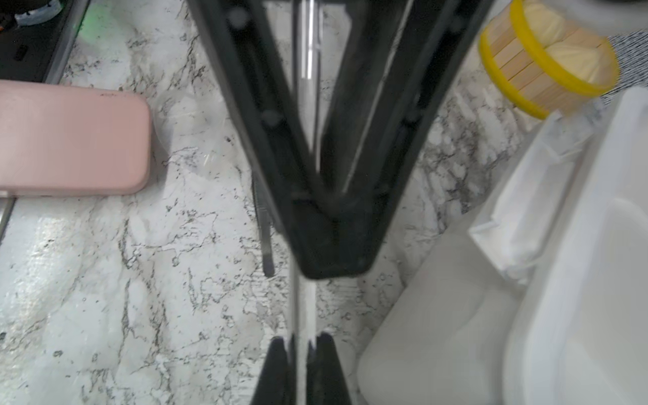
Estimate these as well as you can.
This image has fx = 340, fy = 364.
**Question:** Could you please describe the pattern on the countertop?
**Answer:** The countertop has a marble-like pattern, with grey veins running over a white background.

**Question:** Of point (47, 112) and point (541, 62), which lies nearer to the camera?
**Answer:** point (47, 112)

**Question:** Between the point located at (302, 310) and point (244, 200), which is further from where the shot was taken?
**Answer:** point (244, 200)

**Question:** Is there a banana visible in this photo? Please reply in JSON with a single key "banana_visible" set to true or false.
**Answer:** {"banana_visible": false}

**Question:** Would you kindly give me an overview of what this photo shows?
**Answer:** The photo looks onto a marble-patterned surface, with dark gripper parts reaching into the middle of the view. A pink object with rounded corners lies on the left, and a large white container takes up much of the right side. Near the top right there is a round, yellow-rimmed basket-like item holding pale, bun-like shapes.

